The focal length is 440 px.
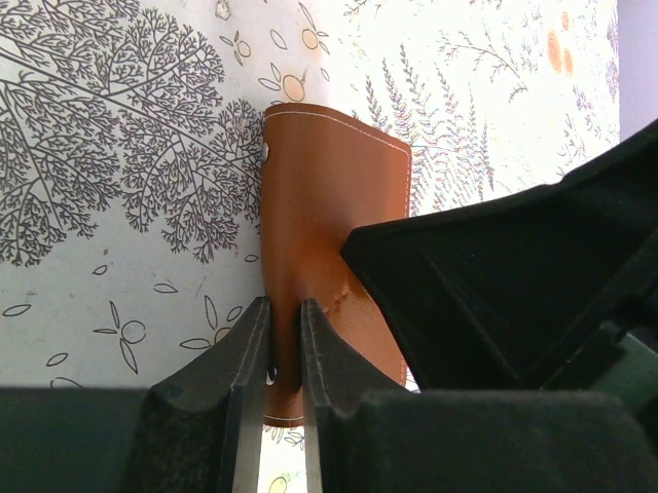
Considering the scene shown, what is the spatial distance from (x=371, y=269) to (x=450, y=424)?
114mm

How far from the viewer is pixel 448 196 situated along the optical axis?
254mm

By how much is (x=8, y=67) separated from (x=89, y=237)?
44 millimetres

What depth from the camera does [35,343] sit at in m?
0.100

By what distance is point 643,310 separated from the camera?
0.076m

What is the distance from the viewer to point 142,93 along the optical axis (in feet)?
0.404

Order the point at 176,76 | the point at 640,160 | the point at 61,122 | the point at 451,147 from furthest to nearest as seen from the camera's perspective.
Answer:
the point at 451,147 > the point at 176,76 > the point at 61,122 > the point at 640,160

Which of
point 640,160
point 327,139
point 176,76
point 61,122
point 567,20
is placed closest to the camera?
point 640,160

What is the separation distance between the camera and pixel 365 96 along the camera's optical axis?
7.91 inches

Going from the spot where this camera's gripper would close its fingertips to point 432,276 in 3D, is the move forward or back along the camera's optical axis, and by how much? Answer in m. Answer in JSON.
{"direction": "back", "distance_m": 0.023}

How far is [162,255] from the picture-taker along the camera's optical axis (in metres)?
0.126

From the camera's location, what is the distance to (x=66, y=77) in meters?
0.108

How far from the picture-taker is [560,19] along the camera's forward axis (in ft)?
1.389

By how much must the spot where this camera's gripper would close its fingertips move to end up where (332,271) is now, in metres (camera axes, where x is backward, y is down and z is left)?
(-0.008, -0.011, -0.016)

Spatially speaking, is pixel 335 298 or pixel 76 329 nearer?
pixel 76 329

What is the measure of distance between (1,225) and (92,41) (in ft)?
0.178

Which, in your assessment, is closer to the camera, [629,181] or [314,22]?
[629,181]

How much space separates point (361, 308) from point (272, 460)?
6.3 cm

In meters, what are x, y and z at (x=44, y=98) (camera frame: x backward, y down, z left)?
(-0.104, -0.037, 0.071)

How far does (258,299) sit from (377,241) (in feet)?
0.140

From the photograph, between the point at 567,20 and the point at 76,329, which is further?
the point at 567,20

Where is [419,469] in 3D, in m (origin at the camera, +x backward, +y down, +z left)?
(-0.031, 0.015, -0.006)

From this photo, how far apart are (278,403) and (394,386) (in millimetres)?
69

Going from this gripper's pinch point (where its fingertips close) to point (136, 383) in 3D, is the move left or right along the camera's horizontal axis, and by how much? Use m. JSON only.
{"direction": "left", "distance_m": 0.039}

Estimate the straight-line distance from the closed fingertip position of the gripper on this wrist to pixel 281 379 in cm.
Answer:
2.4

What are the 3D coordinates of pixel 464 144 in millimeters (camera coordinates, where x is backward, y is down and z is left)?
(-271, -61, -80)

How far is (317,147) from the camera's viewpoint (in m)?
0.149
